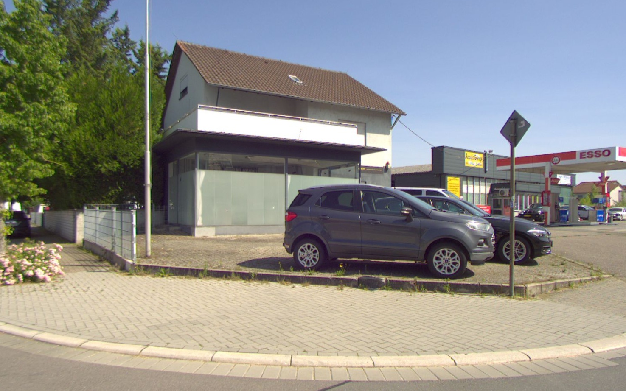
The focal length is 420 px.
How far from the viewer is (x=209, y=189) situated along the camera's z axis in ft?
50.2

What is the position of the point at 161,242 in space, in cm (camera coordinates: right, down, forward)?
(-483, 144, 1311)

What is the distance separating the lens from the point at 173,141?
1588 cm

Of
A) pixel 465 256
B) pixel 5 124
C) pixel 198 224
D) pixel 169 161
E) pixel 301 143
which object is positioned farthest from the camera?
pixel 169 161

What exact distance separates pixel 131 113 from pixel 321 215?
42.5ft

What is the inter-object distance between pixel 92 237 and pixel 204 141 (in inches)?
195

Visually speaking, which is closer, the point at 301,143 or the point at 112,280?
the point at 112,280

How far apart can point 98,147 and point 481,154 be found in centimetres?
3266

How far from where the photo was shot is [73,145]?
16.5 metres

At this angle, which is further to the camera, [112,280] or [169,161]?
[169,161]

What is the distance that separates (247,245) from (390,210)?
4.57 meters

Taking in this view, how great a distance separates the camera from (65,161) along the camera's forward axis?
55.0 feet

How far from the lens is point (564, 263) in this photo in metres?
9.59

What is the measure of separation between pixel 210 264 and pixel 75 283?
8.46 feet

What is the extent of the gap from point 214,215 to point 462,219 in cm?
1010

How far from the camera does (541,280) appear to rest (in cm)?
712

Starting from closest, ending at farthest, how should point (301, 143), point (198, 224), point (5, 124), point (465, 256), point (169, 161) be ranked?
point (465, 256) < point (5, 124) < point (198, 224) < point (301, 143) < point (169, 161)

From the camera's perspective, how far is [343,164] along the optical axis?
2010 cm

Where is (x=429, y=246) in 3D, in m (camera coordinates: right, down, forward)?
(2.09, 0.89, 7.75)

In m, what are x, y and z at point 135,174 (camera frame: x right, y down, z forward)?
(-7.85, -0.92, 18.18)

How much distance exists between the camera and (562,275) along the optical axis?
791 centimetres

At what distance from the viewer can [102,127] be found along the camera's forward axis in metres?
16.9
